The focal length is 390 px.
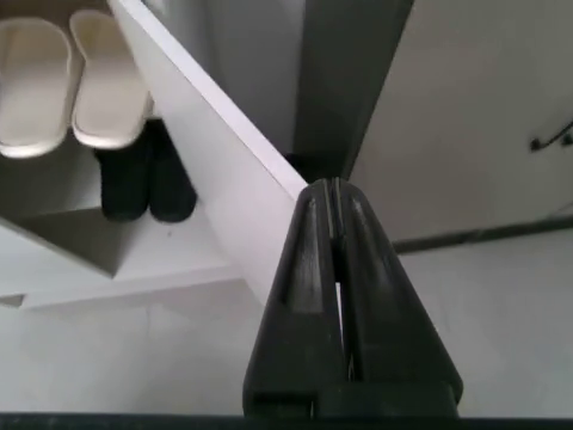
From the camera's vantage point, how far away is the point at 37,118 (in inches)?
16.91

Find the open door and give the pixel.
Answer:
(210,143)

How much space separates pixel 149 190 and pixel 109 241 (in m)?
0.272

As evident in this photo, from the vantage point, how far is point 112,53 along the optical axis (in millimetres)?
456

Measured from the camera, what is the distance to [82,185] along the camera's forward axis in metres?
0.681

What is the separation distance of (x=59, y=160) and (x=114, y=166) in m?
0.129

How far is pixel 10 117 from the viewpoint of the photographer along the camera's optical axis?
16.97 inches

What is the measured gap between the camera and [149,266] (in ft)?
2.747

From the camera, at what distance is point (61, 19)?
0.456 m

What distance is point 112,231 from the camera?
86.1 centimetres

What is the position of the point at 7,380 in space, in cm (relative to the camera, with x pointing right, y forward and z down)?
(-61.8, 88.7, 36.7)

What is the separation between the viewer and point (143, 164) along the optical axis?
65.1 centimetres

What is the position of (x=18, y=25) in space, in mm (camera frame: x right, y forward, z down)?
(-301, 448, -213)
